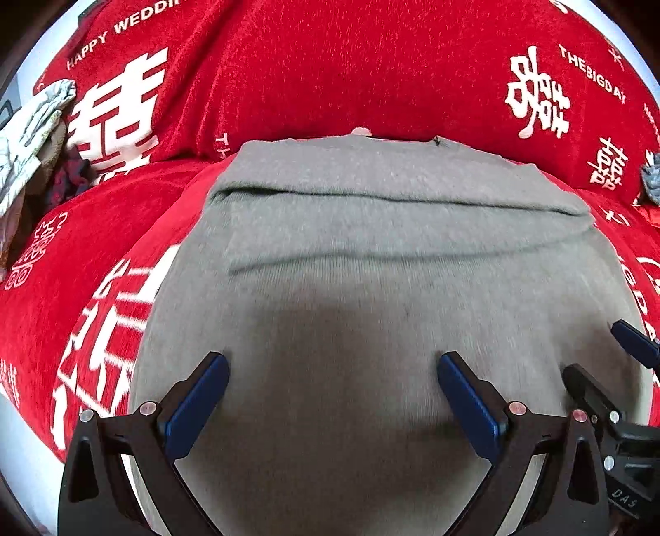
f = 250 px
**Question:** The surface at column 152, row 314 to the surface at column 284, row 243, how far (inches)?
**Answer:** 4 in.

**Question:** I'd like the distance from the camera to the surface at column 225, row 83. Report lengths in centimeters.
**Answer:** 30 cm.

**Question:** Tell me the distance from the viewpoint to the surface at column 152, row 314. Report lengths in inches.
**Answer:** 5 in.

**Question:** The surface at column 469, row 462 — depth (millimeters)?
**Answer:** 78 mm.

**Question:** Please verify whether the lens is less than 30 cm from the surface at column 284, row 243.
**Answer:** Yes.

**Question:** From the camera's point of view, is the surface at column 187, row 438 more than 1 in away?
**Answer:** Yes.

